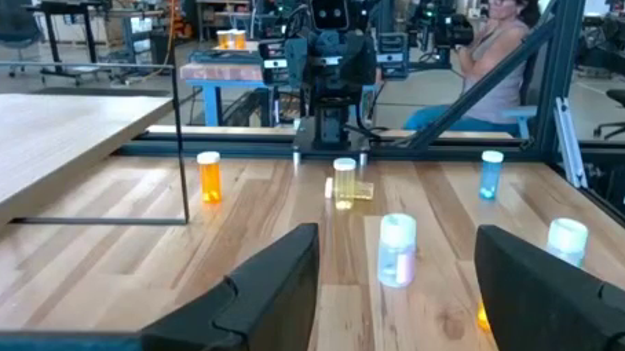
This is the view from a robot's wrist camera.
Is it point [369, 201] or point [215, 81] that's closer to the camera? point [369, 201]
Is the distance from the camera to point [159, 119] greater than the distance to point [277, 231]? Nope
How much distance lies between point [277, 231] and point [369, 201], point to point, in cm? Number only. 13.7
